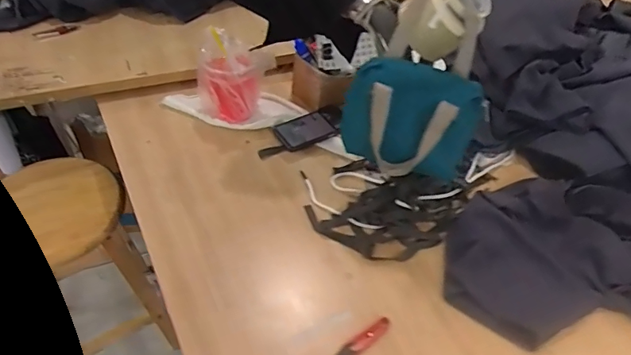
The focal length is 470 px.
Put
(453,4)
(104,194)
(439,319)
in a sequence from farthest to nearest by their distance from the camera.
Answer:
(104,194) > (439,319) > (453,4)

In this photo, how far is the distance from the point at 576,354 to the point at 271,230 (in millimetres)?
493

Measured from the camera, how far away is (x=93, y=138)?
3.868 ft

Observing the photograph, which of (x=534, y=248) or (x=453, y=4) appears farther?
(x=534, y=248)

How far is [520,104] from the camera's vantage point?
88.8 cm

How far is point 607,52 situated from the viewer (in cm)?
96.5

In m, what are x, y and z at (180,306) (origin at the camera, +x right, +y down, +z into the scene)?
(-0.201, 0.192, 0.692)

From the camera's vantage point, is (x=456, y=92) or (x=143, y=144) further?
(x=143, y=144)

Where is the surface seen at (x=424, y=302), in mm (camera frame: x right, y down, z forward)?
(166, 191, 712)

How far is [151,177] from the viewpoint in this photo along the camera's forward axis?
85.2 centimetres

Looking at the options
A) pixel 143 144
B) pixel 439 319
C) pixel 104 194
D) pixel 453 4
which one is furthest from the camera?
pixel 104 194

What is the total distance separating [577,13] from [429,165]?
0.556 m

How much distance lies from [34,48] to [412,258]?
90.5cm

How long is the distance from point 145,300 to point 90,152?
401 mm

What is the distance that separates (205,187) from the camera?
85.0cm

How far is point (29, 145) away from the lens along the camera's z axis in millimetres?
1126

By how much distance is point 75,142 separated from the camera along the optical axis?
3.907 ft

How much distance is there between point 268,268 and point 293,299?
0.069 meters

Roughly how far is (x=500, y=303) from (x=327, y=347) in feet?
0.887

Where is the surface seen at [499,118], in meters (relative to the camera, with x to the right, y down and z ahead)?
(0.368, -0.117, 0.936)

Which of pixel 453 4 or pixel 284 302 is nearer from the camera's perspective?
pixel 453 4

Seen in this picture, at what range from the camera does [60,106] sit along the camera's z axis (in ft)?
3.822

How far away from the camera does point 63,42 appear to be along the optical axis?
1.007 m
